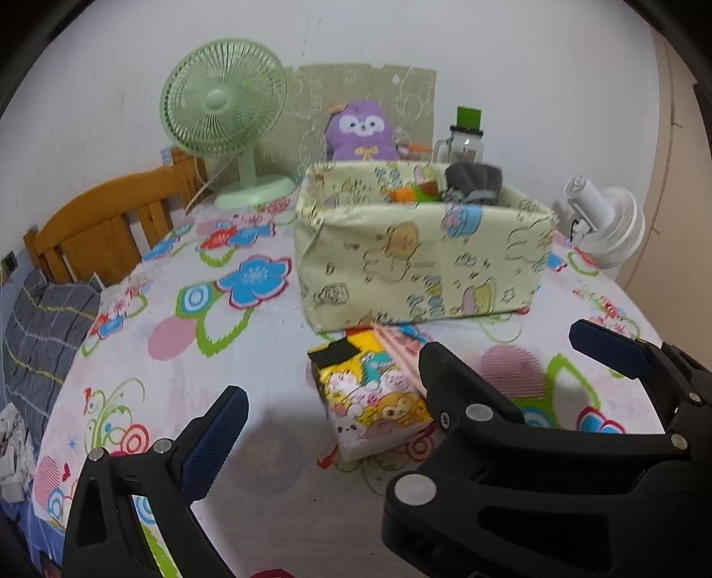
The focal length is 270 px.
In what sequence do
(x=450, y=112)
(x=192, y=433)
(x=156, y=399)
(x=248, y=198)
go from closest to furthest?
1. (x=192, y=433)
2. (x=156, y=399)
3. (x=248, y=198)
4. (x=450, y=112)

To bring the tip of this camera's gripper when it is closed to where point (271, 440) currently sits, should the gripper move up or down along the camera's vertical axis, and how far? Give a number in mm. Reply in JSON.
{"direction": "down", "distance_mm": 45}

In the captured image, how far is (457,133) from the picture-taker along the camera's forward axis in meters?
0.448

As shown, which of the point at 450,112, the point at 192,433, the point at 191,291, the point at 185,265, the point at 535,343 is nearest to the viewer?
the point at 192,433

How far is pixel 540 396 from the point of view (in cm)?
16.2

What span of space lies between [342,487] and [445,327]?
0.146 m

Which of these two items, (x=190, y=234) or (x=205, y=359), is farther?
(x=190, y=234)

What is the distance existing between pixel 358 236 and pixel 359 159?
39.7 centimetres

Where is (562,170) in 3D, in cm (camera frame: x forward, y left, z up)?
(61.0, -65.4, 45.1)

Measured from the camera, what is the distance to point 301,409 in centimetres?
16.5

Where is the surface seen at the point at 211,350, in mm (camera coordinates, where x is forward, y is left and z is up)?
(201, 121, -33)

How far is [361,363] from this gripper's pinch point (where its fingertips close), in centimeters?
3.2

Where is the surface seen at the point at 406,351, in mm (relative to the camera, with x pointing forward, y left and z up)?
(163, -28, -25)

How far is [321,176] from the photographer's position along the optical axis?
26.1 cm

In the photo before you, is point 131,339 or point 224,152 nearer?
point 131,339

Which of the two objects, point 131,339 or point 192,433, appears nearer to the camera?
point 192,433

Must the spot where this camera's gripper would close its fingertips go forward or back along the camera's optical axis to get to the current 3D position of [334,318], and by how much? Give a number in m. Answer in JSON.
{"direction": "forward", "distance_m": 0.070}

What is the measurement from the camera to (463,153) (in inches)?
18.38

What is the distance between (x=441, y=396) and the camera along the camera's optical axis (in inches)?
3.07

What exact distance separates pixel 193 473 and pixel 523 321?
10.26 inches

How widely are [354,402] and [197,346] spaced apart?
150mm

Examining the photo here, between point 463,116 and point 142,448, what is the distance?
680 mm

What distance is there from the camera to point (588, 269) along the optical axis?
0.982 ft

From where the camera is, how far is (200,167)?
511 millimetres

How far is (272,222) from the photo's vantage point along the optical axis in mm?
388

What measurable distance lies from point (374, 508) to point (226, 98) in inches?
19.82

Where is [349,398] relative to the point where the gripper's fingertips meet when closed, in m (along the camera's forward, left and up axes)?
(0.013, 0.005, -0.013)
